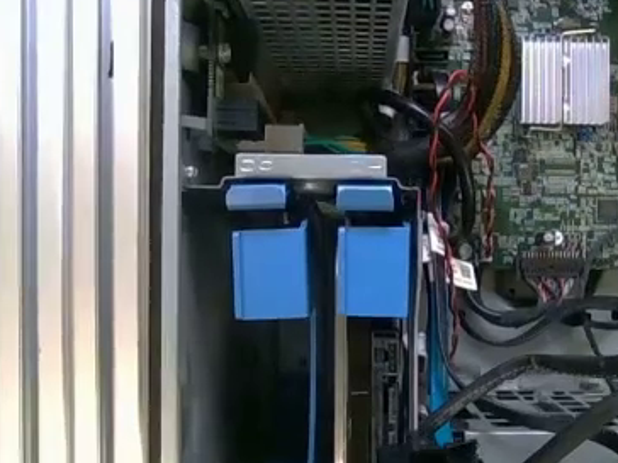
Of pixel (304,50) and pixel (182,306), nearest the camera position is pixel (182,306).
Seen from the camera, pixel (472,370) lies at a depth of 342 mm.
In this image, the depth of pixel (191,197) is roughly 195 mm.
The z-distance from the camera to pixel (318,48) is 259 mm.
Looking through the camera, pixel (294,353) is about 345 mm away.
